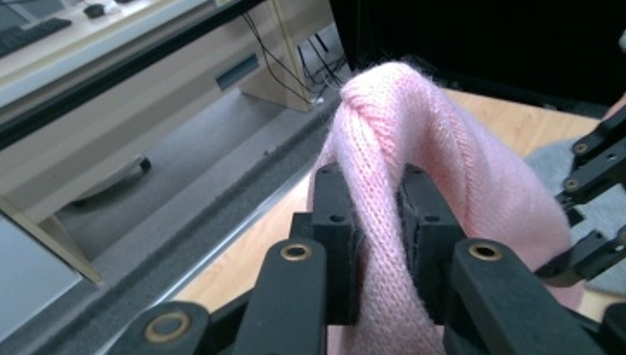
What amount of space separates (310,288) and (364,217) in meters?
0.029

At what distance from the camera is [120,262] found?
1.432 meters

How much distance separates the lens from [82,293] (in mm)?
1343

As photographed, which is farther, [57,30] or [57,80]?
[57,30]

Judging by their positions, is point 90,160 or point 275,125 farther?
point 275,125

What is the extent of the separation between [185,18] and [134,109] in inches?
14.25

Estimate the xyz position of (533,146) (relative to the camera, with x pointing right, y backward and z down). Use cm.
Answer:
(32.3, -53.0, -4.6)

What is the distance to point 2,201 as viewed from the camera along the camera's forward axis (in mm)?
1128

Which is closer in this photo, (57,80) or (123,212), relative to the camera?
(57,80)

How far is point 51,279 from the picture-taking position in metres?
1.270

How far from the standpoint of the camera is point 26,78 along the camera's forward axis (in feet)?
3.387

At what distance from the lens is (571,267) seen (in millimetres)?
181

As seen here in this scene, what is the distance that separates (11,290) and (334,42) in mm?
1971

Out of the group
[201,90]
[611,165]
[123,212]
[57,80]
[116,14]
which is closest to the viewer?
[611,165]

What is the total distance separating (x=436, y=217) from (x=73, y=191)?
1.428 meters

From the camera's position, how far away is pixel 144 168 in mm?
1823

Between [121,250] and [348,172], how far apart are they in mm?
1591

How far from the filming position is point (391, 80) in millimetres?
107

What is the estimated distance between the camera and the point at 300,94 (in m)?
1.791

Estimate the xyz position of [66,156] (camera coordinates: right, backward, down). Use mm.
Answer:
(-777, -1208, -66)

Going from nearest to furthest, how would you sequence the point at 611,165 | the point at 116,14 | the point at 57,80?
the point at 611,165 < the point at 57,80 < the point at 116,14

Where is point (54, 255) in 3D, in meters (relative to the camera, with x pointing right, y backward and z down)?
(-0.845, -1.260, 0.254)

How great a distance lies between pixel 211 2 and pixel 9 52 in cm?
63.6
